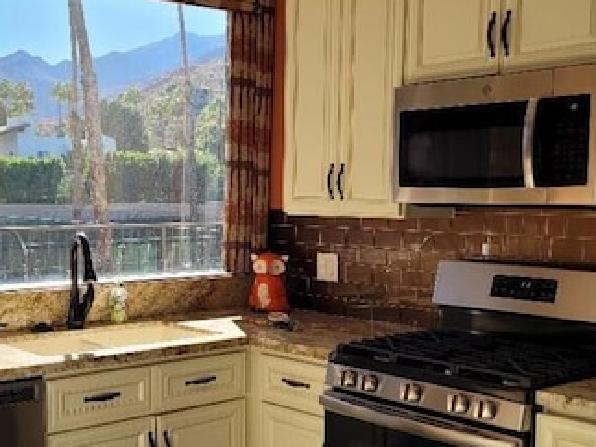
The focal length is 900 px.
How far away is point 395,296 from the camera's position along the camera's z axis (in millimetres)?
3601

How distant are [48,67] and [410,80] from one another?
144 centimetres

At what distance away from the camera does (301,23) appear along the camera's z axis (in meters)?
3.56

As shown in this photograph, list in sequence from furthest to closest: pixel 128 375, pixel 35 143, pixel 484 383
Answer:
1. pixel 35 143
2. pixel 128 375
3. pixel 484 383

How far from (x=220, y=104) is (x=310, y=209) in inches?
32.4

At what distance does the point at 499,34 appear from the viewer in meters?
2.92

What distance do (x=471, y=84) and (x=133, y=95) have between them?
5.03 ft

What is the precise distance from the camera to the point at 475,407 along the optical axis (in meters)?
2.49

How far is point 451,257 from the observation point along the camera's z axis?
133 inches

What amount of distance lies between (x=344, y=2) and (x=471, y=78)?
66 cm

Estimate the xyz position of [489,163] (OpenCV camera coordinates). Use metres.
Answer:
(0.60, -0.18, 2.91)

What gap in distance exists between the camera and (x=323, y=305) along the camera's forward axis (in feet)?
12.8

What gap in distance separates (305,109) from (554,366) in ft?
4.81

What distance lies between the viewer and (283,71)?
4.06 m

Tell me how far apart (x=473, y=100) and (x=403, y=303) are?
95 centimetres

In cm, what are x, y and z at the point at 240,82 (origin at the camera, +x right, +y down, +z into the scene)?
(-25, -62, 399)

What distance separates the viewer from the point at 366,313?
146 inches

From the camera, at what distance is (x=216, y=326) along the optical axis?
11.5ft

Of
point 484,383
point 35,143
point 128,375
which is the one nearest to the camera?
point 484,383

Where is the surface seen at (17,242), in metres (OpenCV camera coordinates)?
(-1.10, 0.07, 3.45)

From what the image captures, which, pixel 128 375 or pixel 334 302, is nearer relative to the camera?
pixel 128 375

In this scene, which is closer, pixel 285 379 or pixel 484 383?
pixel 484 383
